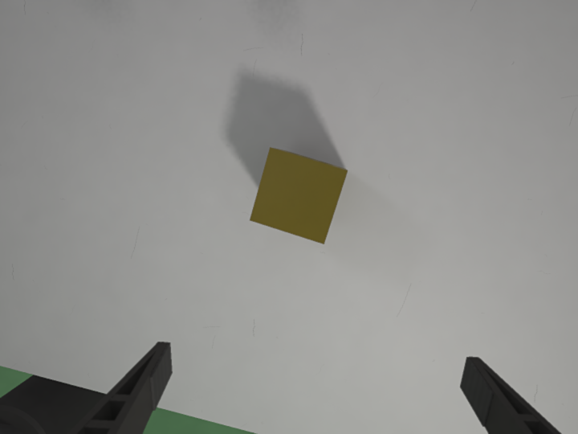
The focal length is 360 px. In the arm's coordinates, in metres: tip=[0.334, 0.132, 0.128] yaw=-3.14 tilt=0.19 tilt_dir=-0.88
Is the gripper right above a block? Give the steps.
Block: at (298, 194)
Going straight down, the gripper lands at: (330, 238)
Error right in the picture ≈ -0.020 m
Error up in the picture ≈ 0.040 m
Picture right, in the arm's axes = (cos(yaw), sin(yaw)) = (cos(-3.14), sin(-3.14)) = (-1.000, -0.002)
Picture up, in the arm's axes = (-sin(yaw), cos(yaw)) = (0.002, -1.000)
Move = error right × picture right + error up × picture up = -0.020 × (-1.000, -0.002) + 0.040 × (0.002, -1.000) = (0.020, -0.040) m
Target = tip + move = (0.334, 0.132) + (0.020, -0.040) = (0.354, 0.092) m
Distance to move = √(0.020² + (-0.040)²) = 0.045 m
Lined up (within 0.02 m)? 0.045 ≥ 0.02, so no
